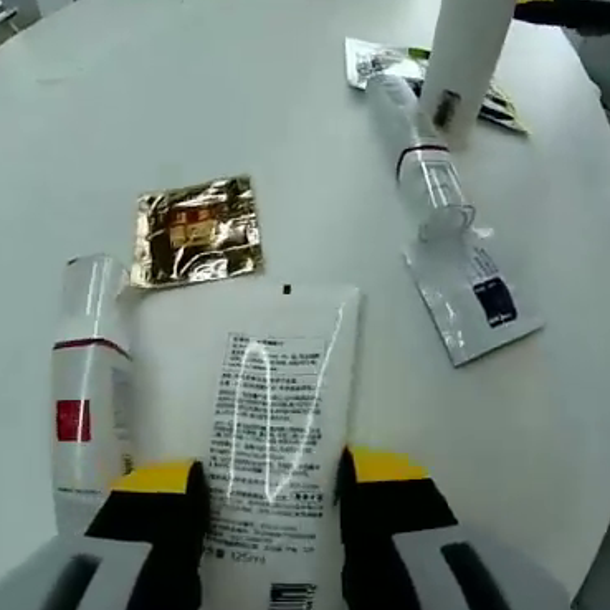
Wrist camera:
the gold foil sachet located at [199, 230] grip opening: 64 millimetres
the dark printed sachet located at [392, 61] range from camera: 251 millimetres
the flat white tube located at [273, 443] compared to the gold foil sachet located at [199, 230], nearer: the flat white tube
